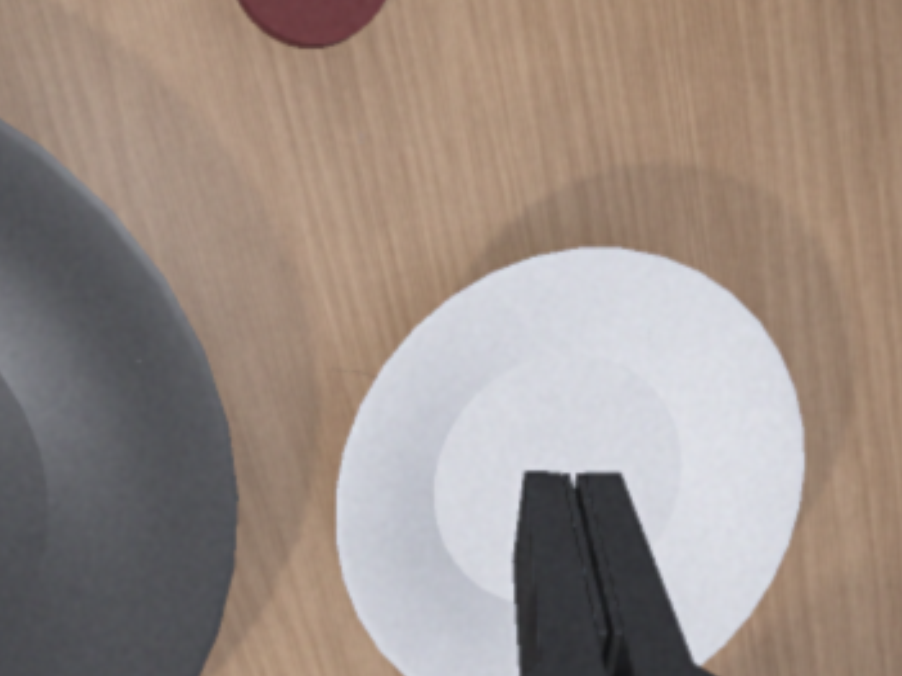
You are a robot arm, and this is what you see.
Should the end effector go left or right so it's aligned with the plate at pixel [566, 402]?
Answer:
right
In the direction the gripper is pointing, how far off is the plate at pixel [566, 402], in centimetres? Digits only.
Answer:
11.6
